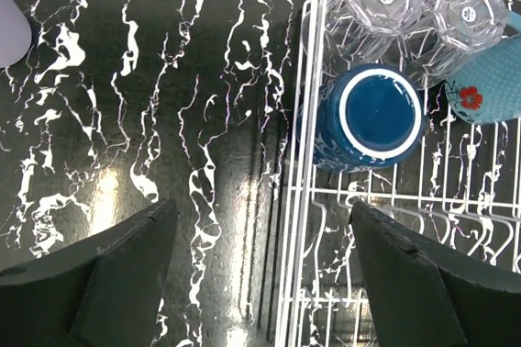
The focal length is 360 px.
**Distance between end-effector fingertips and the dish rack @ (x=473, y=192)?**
~364 mm

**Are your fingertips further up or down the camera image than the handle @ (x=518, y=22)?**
down

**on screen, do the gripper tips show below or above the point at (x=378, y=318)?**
above

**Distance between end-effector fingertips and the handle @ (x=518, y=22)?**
~309 mm

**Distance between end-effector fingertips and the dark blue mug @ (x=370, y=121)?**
~159 mm

